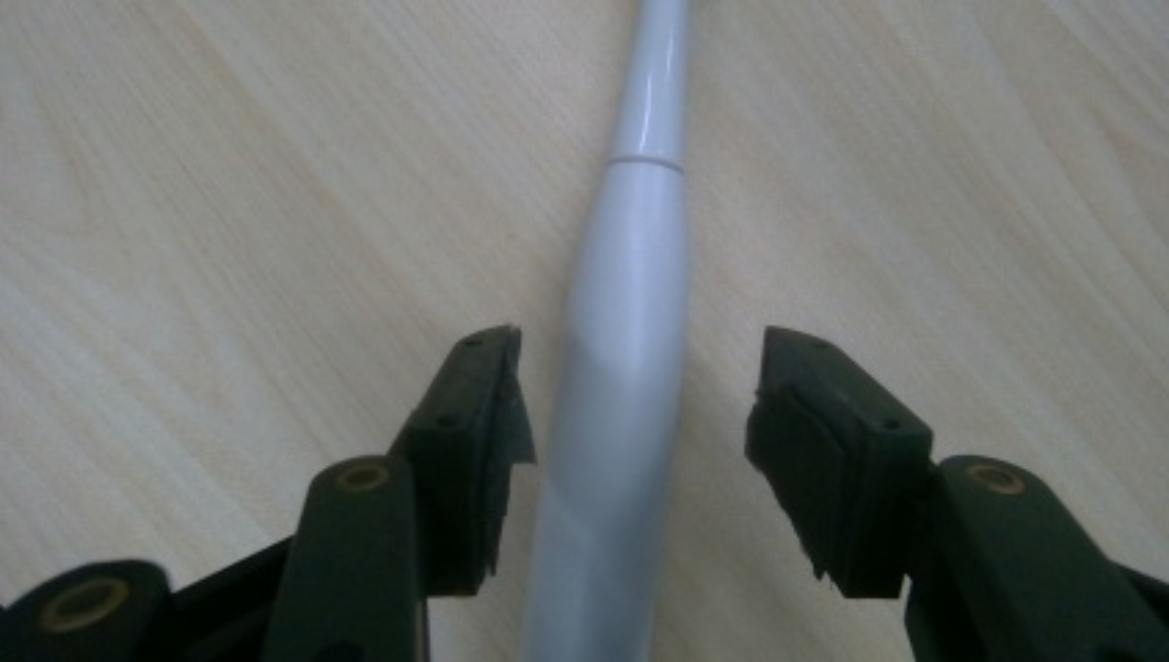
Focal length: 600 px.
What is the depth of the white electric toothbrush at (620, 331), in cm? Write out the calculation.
Real span ≈ 2.4 cm
Endpoints: (567, 325), (684, 340)
Apparent span = √((684 - 567)² + (340 - 325)²) = 118 px
Distance = focal length × real span / apparent span = 600 × 2.4 / 118 = 12.2 cm
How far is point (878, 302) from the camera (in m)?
0.135
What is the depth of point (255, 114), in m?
0.134
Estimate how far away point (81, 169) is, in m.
0.133
